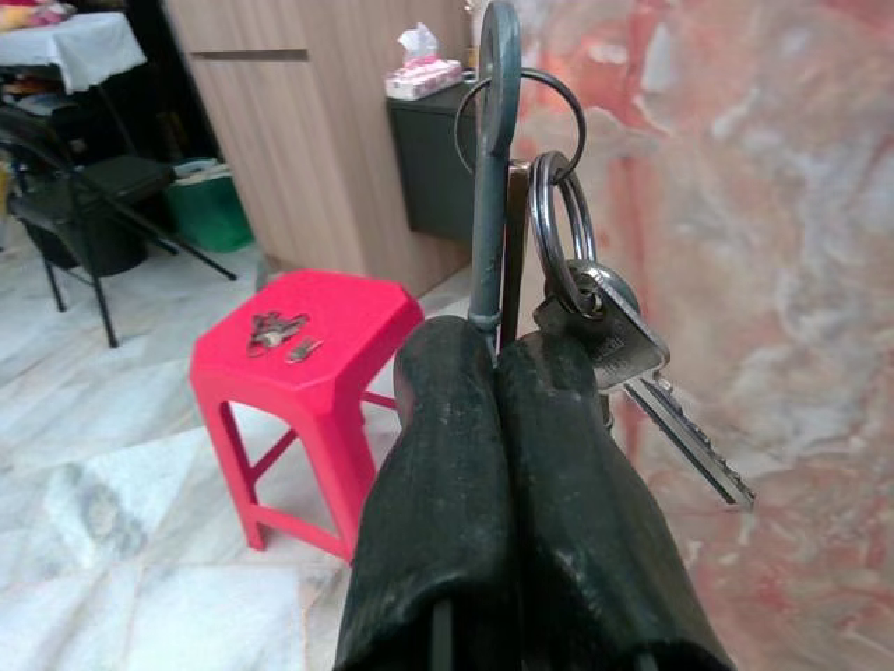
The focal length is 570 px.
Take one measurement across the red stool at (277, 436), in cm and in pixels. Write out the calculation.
Real span ≈ 50.9 cm
Opposite edges: (247, 540), (326, 273)
Apparent span = √((326 - 247)² + (540 - 273)²) = 278 px
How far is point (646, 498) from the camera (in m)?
0.076
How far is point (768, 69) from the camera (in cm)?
29.2
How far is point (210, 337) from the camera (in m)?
0.850
